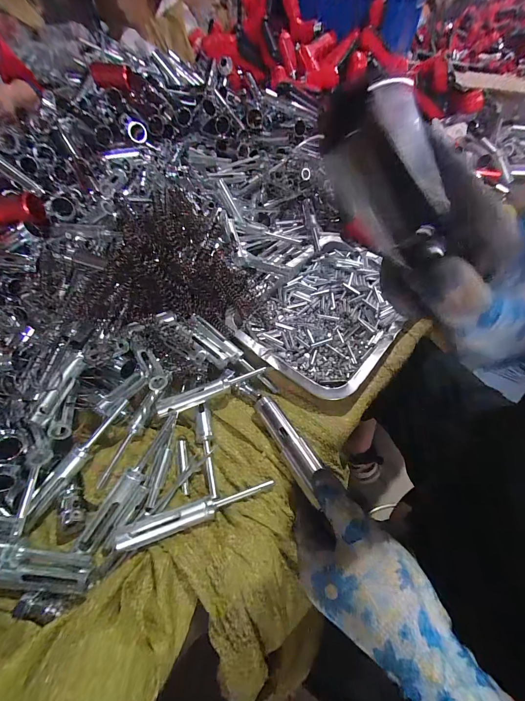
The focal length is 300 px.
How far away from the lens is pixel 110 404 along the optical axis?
0.29 m

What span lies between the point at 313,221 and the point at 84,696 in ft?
1.73

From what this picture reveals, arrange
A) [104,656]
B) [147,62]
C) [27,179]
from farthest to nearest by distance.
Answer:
[147,62], [27,179], [104,656]

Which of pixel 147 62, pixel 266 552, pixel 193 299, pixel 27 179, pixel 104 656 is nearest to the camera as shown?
pixel 104 656

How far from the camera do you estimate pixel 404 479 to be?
0.76 m

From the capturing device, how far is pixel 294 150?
23.80 inches

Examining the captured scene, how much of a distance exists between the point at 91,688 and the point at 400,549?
19.1cm

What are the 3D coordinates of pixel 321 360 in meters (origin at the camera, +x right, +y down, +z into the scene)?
(0.070, 0.012, 0.348)

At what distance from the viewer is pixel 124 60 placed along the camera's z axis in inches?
24.47

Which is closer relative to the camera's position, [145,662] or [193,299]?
[145,662]

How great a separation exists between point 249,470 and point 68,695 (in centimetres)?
16.9

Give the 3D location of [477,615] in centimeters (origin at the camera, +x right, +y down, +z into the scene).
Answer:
(24.4, 29.9, 33.5)

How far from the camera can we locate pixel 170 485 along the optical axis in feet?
0.89

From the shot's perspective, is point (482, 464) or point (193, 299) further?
point (482, 464)

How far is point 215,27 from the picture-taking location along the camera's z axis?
772mm

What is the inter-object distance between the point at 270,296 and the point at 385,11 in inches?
34.62

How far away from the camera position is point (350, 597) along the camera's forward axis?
0.18 meters

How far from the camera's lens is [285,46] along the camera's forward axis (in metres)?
0.64

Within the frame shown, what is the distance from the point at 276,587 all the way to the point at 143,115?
0.68 meters

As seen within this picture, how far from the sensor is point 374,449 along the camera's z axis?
2.665ft

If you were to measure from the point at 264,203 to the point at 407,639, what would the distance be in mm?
538

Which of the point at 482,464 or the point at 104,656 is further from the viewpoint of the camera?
the point at 482,464

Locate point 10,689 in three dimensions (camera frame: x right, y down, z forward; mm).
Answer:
(-144, 194, 169)
